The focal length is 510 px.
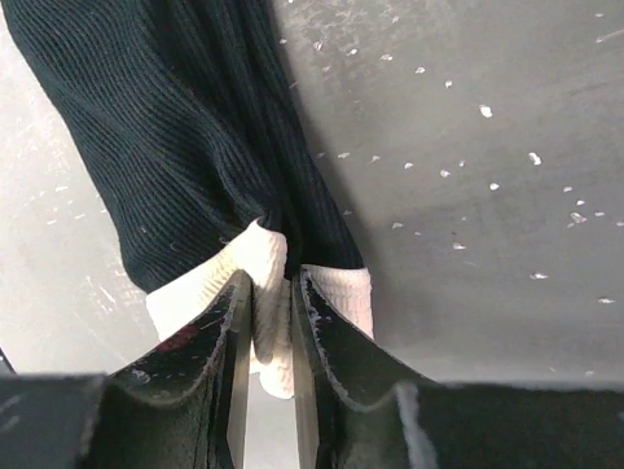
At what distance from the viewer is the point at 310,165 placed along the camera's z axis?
0.138 metres

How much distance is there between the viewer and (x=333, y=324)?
102mm

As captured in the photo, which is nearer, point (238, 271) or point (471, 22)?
point (471, 22)

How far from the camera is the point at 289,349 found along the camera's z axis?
14.3 centimetres

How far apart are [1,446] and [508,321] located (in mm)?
132

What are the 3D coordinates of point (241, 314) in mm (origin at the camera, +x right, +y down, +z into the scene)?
(-15, 17, 111)

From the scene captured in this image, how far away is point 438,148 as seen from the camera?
0.420 feet

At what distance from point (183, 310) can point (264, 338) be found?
0.028 m

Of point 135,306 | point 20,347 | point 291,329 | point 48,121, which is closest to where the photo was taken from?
point 291,329

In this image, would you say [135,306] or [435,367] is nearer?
[435,367]

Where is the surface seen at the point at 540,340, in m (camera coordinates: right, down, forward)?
(0.061, 0.028, 0.140)

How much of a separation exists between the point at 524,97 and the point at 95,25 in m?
0.110

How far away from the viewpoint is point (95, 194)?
186 millimetres

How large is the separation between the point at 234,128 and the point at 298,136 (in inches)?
0.69

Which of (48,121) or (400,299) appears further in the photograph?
(48,121)

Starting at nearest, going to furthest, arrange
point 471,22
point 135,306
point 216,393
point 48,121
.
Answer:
1. point 216,393
2. point 471,22
3. point 48,121
4. point 135,306

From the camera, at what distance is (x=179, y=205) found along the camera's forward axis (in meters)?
0.138

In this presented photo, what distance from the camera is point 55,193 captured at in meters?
0.196

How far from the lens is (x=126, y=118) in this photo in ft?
0.437

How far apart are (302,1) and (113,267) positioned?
0.129 m

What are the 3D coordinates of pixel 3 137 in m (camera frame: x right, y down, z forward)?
(-0.124, -0.039, 0.194)

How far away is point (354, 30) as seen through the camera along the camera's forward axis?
12.3cm

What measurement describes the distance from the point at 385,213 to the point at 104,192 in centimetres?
8.4
